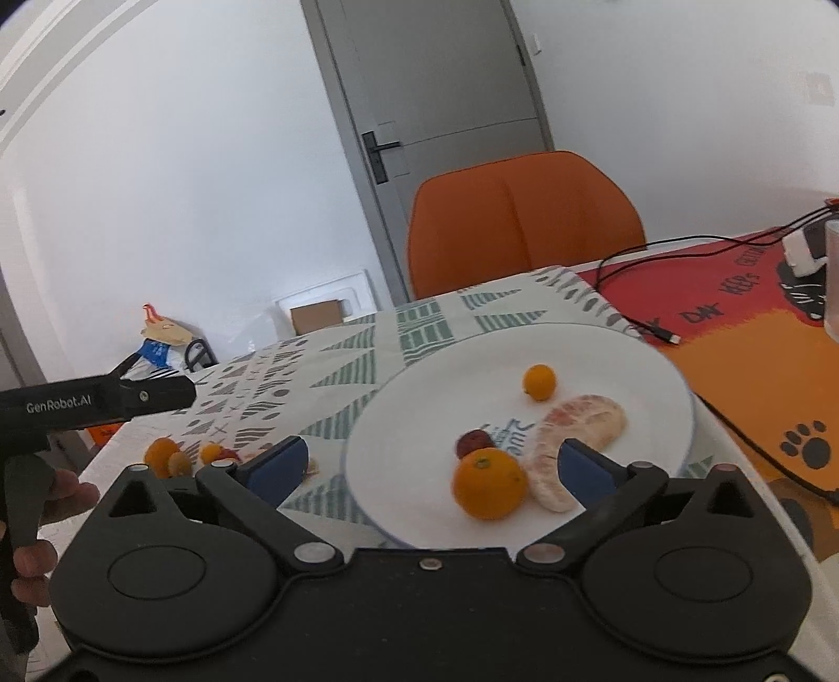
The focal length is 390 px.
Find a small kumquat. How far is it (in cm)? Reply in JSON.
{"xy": [539, 382], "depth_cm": 26.1}
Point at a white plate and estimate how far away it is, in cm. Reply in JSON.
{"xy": [603, 347], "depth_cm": 25.6}
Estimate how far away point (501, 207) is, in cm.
74.8
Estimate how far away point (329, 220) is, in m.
1.61
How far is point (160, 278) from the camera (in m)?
1.64
